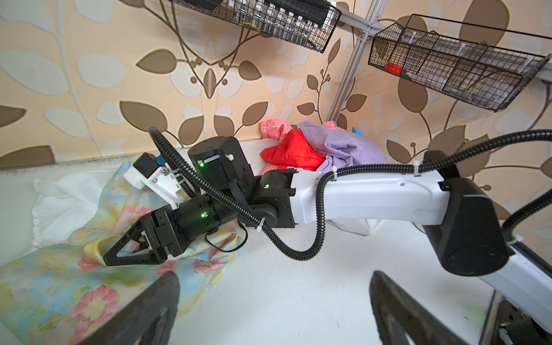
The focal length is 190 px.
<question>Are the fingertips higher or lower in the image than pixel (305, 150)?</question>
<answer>The fingertips are lower in the image.</answer>
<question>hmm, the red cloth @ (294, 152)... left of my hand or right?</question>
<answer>Easy: right.</answer>
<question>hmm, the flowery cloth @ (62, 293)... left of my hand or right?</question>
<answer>Easy: left.</answer>
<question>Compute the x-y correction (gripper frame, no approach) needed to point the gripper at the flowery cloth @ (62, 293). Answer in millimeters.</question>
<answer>Go 248 millimeters left and 133 millimeters down.</answer>
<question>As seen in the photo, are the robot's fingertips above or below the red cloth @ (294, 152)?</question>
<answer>The robot's fingertips appear below the red cloth @ (294, 152) in the photo.</answer>
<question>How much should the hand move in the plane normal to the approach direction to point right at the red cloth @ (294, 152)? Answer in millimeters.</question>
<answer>It's 56 millimeters right and 102 millimeters down.</answer>
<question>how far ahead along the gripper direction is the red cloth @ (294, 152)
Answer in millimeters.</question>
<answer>423 millimeters from the fingertips.</answer>
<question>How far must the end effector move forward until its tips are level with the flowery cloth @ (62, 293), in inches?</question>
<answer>Approx. 3.3 inches.</answer>
